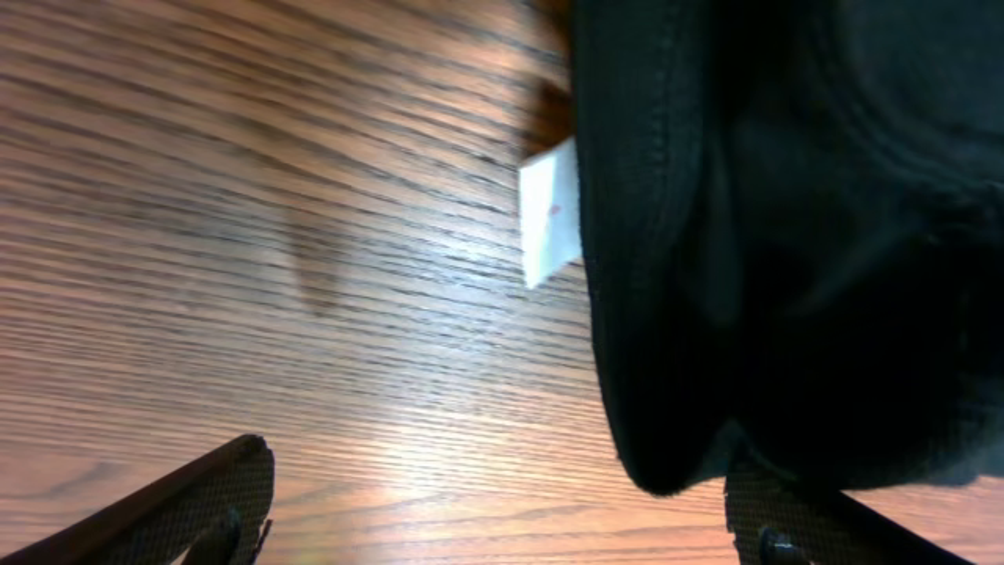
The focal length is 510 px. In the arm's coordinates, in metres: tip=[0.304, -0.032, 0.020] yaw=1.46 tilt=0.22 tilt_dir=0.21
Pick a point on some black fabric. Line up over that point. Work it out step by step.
Black fabric: at (789, 126)
Where the gripper would land: (492, 347)
Offset right in the image ~ 0.051 m
Offset up in the image ~ 0.053 m
Image right, in the arm's axes = (cos(yaw), sin(yaw)) = (cos(1.46), sin(1.46)) = (0.111, 0.994)
Image up, in the arm's axes = (-sin(yaw), cos(yaw)) = (-0.994, 0.111)
Move = offset right * image right + offset up * image up = 0.051 * (0.111, 0.994) + 0.053 * (-0.994, 0.111) = (-0.047, 0.057) m
Target = tip + move = (0.304, -0.032) + (-0.047, 0.057) = (0.257, 0.025) m
Distance to move = sqrt((-0.047)**2 + 0.057**2) = 0.074 m
Lined up to begin with (within 0.02 m)? 0.074 >= 0.02, so no
